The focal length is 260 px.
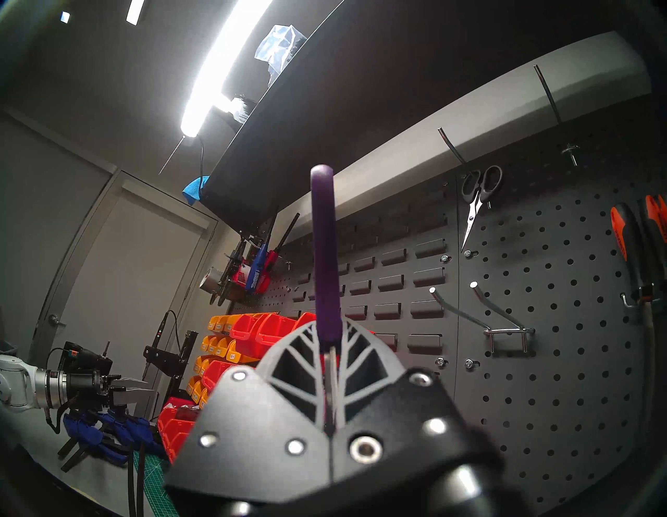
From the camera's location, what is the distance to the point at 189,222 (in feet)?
8.14

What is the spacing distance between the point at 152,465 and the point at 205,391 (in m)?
0.24

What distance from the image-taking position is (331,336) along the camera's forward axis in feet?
0.36

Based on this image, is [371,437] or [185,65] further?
[185,65]

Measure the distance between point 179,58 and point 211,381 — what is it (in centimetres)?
232.3

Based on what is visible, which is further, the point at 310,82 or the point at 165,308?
the point at 165,308

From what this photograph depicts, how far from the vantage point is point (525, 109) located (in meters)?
0.49

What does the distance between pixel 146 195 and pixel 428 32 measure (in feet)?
8.70

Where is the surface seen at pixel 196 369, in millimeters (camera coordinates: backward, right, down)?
(-823, -459, 390)

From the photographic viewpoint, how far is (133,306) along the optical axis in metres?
2.00

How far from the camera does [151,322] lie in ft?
6.83

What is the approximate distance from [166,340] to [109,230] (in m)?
1.10

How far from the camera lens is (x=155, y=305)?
2.14 meters

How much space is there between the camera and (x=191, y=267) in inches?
94.86

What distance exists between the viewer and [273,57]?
51.8 cm

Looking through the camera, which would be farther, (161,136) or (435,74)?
(161,136)

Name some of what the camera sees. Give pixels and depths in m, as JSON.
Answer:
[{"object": "double hook", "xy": [510, 331], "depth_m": 0.254}]

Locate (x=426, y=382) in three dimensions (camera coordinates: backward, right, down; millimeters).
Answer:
(-72, 29, 38)
